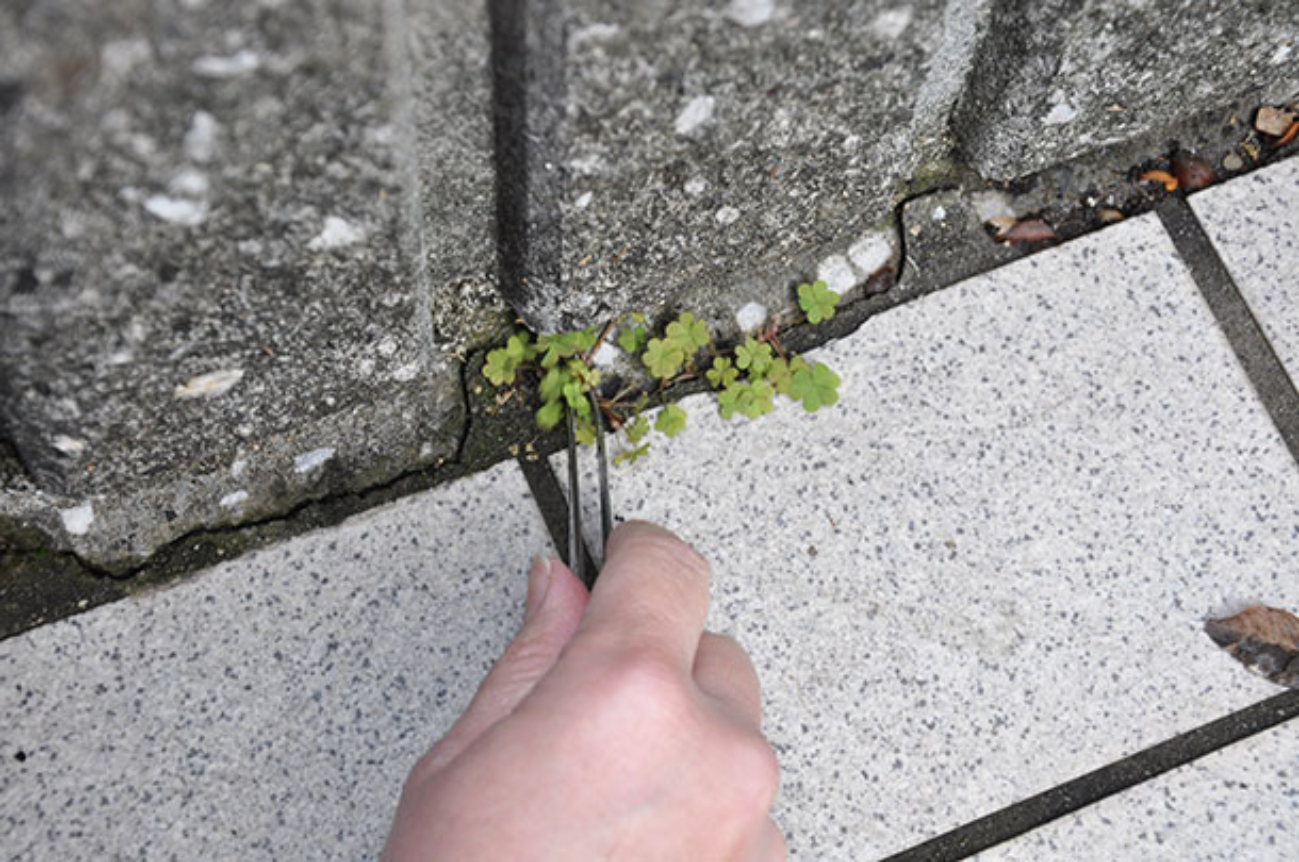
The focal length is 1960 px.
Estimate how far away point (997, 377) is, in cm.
53.5
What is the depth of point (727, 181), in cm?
47.9
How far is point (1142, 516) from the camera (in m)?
0.53
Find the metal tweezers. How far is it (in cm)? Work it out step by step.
Location: (576, 545)
Opposite edges: (586, 586), (588, 394)
Size in the image = √((588 - 586)² + (586 - 394)²) = 192 px
Physical size ≈ 5.0 cm
Distance from the camera = focal length × physical size / size in the image = 1960 × 5.0 / 192 = 51.0 cm
